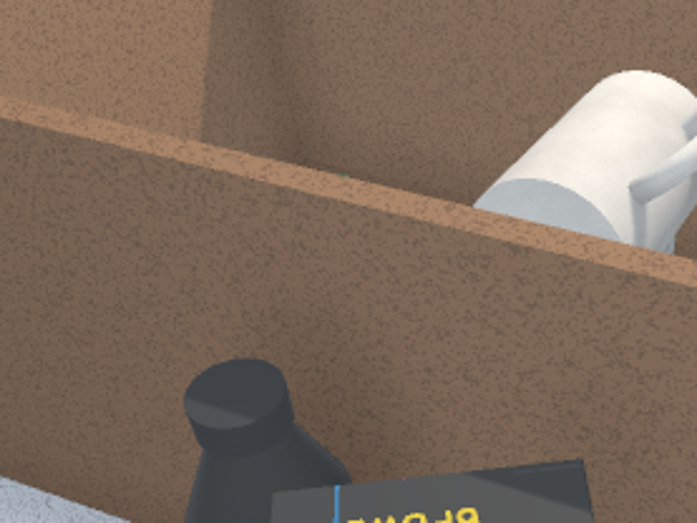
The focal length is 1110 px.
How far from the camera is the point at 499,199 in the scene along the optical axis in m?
0.412

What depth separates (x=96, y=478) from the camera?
0.530 metres

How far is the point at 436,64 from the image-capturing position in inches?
25.98

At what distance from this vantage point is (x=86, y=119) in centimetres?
38.9

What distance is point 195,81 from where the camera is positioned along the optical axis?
0.658 m

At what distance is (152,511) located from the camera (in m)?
0.524

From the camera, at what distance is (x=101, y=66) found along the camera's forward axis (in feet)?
1.959

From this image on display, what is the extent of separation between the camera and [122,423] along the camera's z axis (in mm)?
486
